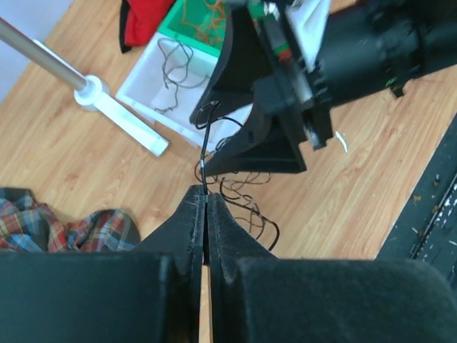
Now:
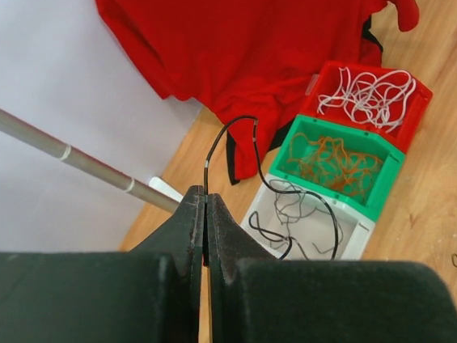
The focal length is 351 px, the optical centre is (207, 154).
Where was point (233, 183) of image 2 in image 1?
[123, 50]
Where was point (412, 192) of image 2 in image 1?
hidden
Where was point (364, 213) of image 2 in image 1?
hidden
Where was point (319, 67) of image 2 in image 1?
out of view
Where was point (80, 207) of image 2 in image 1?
out of view
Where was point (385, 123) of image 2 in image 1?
out of view
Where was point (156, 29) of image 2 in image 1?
out of view
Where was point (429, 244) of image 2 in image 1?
hidden
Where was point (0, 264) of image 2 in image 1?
on the gripper
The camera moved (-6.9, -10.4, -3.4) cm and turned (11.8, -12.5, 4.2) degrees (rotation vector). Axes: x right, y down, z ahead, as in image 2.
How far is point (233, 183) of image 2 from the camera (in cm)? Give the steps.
Match in image 1: (123, 50)
Lens distortion: small
With the camera's turn undone = (123, 50) rotated by (-11.8, 12.5, -4.2) degrees = (199, 130)
Shift in y = 130 - 183 = -53 px
Pixels from centre = 130 - 154 = -24 px
Depth = (focal length · move down - pixels from centre · move ahead) / shift = (351 · (-10.4) - (-24) · (-3.4)) / (-53) = (-3650.4 - 81.6) / (-53) = -3732 / (-53) = 70.4 cm
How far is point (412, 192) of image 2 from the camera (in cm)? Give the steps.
Match in image 1: hidden, so can't triangulate
Depth ≈ 55.4 cm
